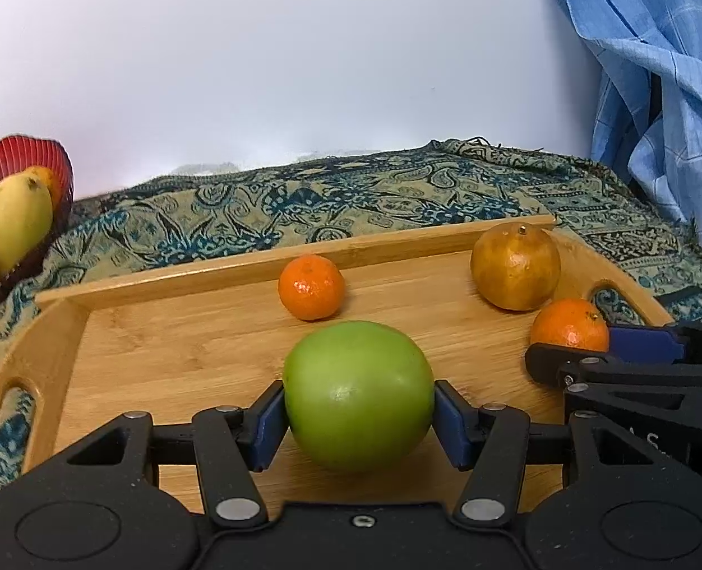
Query: How much further from the camera does the patterned cloth near (365, 192) appear to be than the large brownish orange near (515, 267)?
Result: 18 centimetres
Query: How much further from the camera does the red bowl near (59, 166) appear to be than the wooden tray near (152, 338)?
Result: 12 centimetres
Query: How much further from the camera does the spot at (665, 119) appear to be than the mango near (17, 219)?
Result: 14 centimetres
Query: How much further from the camera does the small mandarin near (312, 286) appear to be than the green apple near (359, 394)?
Result: 10 centimetres
